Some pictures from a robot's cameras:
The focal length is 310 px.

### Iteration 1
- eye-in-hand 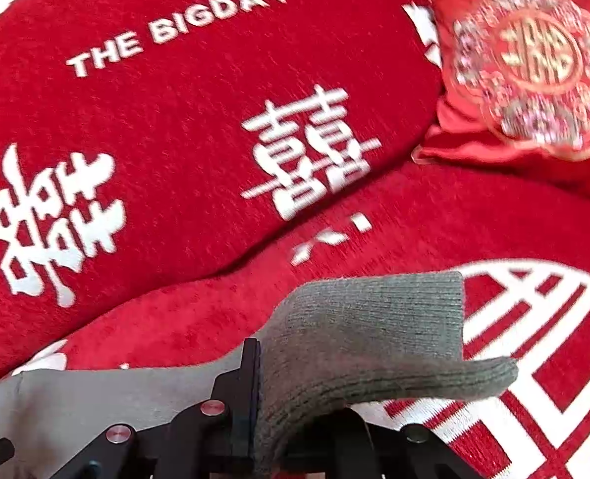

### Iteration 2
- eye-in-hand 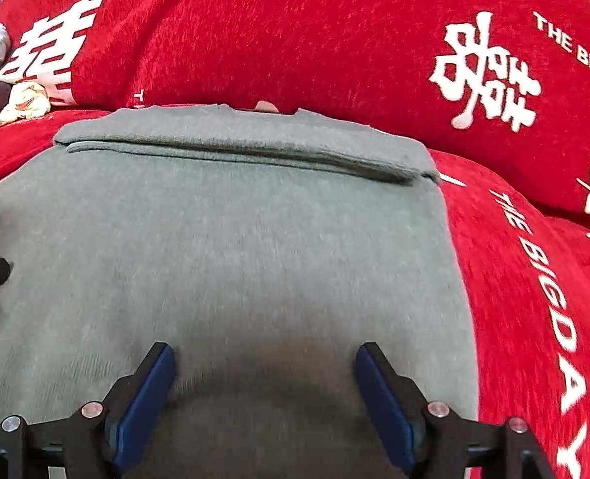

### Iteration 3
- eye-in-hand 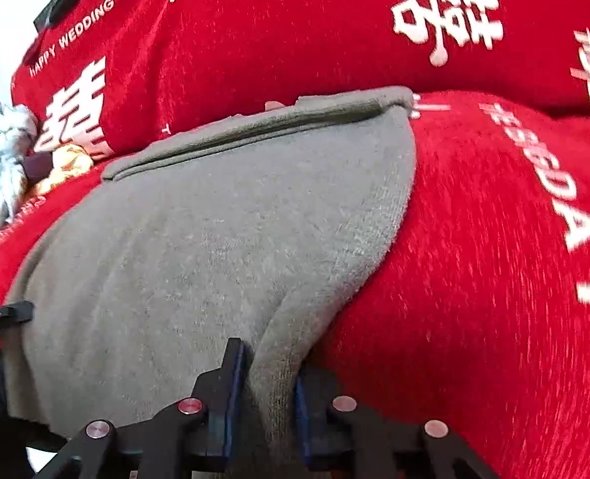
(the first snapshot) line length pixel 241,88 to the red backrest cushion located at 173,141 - 10.6 centimeters
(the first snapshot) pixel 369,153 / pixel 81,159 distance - 36.6 centimeters
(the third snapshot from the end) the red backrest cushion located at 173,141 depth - 32.4 centimeters
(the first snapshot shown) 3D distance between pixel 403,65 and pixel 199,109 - 31.9 centimeters
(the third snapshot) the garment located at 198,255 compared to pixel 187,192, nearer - the garment located at 198,255
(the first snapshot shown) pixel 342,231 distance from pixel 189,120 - 22.2 centimeters
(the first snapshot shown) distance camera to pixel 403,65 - 40.6 centimeters
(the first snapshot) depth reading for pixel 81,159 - 28.3 centimeters
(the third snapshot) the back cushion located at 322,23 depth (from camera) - 39.8 centimeters
